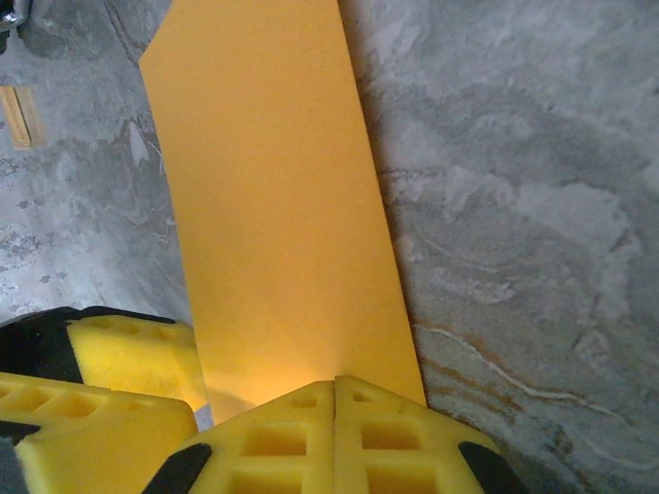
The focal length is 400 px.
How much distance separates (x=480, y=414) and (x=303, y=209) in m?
0.052

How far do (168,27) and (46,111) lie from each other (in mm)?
266

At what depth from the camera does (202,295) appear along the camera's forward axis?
0.142m

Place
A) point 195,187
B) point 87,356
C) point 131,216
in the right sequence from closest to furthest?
1. point 195,187
2. point 87,356
3. point 131,216

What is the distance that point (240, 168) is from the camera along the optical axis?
103 millimetres

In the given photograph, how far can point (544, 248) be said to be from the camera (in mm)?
53

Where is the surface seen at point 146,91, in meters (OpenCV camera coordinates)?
(-0.064, -0.055, 0.139)

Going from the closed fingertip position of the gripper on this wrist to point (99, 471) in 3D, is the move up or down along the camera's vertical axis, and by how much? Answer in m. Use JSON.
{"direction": "down", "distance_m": 0.018}

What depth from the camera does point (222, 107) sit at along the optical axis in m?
0.103

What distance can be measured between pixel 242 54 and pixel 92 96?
153 mm

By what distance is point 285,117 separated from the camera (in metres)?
0.085

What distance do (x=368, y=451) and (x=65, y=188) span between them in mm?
366

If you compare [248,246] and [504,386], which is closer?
[504,386]

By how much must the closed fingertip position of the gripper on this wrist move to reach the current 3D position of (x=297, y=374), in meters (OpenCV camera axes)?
(-0.010, -0.002, 0.011)

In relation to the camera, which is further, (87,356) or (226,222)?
(87,356)

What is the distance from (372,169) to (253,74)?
4.0 centimetres

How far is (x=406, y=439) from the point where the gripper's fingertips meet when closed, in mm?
25

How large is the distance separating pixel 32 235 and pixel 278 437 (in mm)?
675

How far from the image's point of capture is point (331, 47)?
0.234 feet

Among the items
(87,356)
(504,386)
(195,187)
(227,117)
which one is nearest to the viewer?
(504,386)

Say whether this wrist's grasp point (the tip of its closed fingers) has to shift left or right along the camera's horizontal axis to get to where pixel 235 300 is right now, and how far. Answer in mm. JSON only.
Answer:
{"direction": "left", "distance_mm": 30}

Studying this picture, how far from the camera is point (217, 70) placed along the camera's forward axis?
101 millimetres

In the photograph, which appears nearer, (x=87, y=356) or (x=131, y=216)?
(x=87, y=356)

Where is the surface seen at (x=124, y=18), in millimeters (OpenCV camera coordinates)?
(-75, -83, 144)

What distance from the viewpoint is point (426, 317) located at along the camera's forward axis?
71 millimetres

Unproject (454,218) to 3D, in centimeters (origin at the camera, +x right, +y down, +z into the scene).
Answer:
(1.9, -0.4, 6.2)

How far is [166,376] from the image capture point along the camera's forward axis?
0.148 meters
